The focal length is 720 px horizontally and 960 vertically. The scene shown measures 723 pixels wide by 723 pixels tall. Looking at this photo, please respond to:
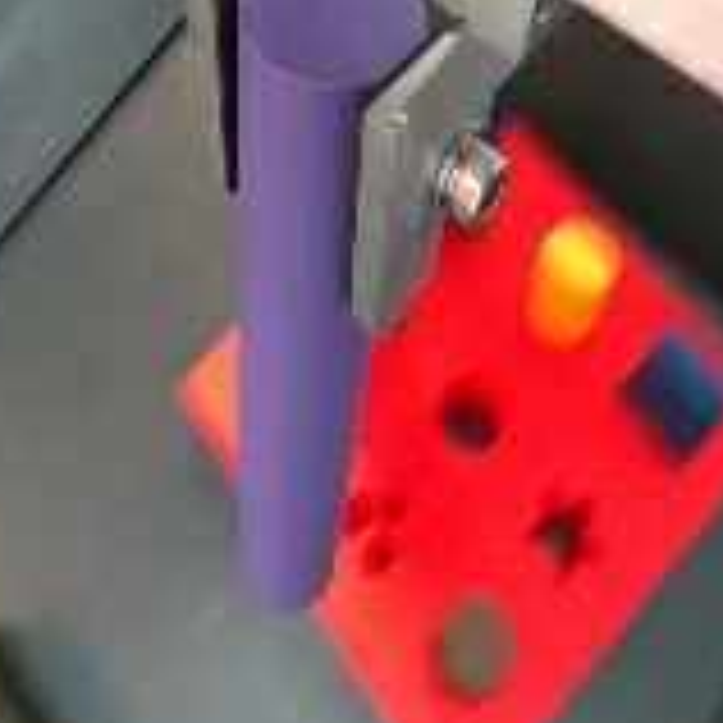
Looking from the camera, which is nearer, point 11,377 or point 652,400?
point 652,400

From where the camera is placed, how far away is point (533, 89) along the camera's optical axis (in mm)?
481

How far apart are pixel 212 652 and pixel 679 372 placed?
0.28 meters

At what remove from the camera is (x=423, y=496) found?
0.39 metres

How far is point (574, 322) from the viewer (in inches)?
15.16

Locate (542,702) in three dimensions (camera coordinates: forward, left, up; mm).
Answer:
(357, -87, -124)

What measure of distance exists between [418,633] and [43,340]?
11.75 inches

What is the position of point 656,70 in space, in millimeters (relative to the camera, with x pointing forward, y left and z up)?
(414, -163, 122)

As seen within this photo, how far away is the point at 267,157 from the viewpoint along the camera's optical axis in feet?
0.41

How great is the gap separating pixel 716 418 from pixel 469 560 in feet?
0.41

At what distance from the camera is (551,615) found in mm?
368

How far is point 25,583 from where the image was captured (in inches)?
17.12

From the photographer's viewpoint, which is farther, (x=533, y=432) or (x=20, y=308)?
(x=20, y=308)

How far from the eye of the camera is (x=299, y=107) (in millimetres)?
117

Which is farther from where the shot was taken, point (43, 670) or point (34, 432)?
point (34, 432)

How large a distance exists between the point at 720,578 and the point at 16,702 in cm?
39.6

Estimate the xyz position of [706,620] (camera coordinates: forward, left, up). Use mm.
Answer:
(411, -187, -106)

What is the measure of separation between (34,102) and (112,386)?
17.4cm

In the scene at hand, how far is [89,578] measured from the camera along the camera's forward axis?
1.424ft

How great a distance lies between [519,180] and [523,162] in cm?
1.1

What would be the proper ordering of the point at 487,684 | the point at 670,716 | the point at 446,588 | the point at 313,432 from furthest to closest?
the point at 670,716 > the point at 446,588 > the point at 487,684 > the point at 313,432

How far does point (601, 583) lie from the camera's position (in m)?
0.37

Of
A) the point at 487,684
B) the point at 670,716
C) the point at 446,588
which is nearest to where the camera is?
the point at 487,684
